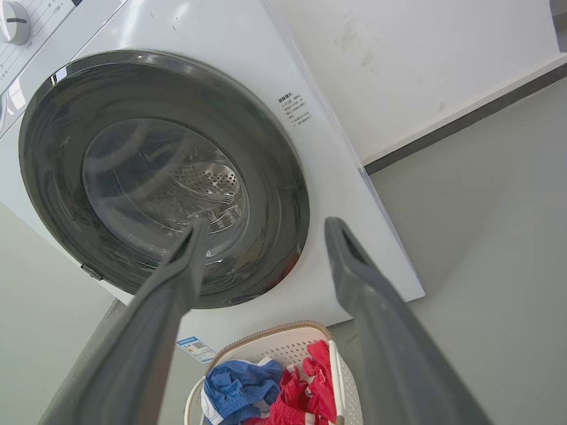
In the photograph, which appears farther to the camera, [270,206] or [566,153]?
[566,153]

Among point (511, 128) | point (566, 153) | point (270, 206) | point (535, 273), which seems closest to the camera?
point (270, 206)

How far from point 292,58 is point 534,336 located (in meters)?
0.580

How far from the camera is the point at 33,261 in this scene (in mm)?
1131

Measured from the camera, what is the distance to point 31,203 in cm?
51.3

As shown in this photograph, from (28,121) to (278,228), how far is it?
1.329 feet

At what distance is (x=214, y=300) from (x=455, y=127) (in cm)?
94.7

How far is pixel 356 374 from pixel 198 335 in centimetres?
38.6

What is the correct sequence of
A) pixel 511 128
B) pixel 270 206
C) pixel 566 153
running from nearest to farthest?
pixel 270 206, pixel 566 153, pixel 511 128

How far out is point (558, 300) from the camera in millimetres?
509

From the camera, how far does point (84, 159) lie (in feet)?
1.507

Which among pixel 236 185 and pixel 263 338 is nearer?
pixel 236 185

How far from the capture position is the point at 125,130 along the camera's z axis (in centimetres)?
43.4

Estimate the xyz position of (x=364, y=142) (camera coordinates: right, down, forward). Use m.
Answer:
(0.285, -0.249, 1.052)

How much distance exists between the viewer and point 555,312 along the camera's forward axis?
1.637 ft

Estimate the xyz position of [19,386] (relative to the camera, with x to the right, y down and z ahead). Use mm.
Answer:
(-938, 625, 937)

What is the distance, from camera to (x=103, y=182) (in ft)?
1.677

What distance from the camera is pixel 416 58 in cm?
89.8

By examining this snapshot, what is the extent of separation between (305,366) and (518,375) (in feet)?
1.135

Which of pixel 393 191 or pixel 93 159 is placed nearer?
pixel 93 159

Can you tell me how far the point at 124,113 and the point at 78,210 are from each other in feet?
0.749

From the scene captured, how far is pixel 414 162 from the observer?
1026 millimetres

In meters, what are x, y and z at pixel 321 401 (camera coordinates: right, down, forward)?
(0.067, 0.337, 0.521)
